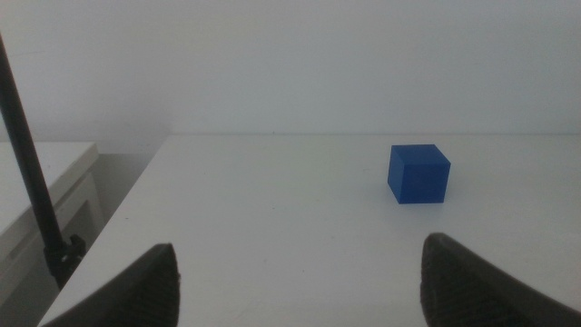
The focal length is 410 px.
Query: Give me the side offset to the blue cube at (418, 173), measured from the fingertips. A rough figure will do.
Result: Right: 14cm.
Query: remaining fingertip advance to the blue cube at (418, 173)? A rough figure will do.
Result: Around 31cm.
